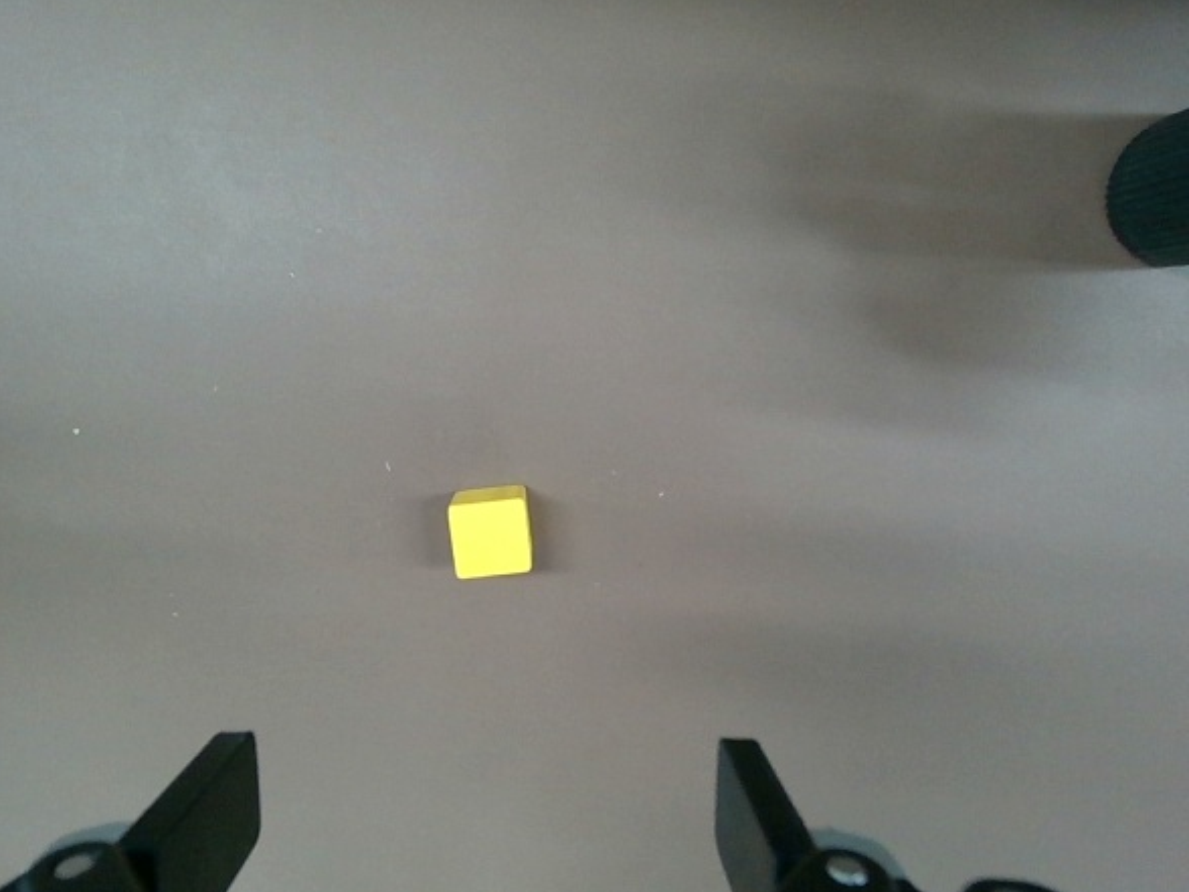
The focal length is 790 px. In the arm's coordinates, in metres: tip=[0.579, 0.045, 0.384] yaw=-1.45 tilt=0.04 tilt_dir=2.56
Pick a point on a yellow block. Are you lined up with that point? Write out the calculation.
Yellow block: at (486, 518)
Spot straight below the gripper: (541, 475)
Offset right in the picture ≈ -0.034 m
Offset up in the picture ≈ -0.020 m
Picture right, in the arm's axes = (cos(yaw), sin(yaw)) = (cos(-1.45), sin(-1.45)) = (0.121, -0.993)
Picture up, in the arm's axes = (-sin(yaw), cos(yaw)) = (0.993, 0.121)
Move = offset right × picture right + offset up × picture up = -0.034 × (0.121, -0.993) + (-0.020) × (0.993, 0.121) = (-0.024, 0.031) m
New position = tip + move = (0.579, 0.045) + (-0.024, 0.031) = (0.555, 0.076) m
Distance to move = √((-0.024)² + 0.031²) = 0.039 m
Lined up (within 0.02 m)? 0.039 ≥ 0.02, so no
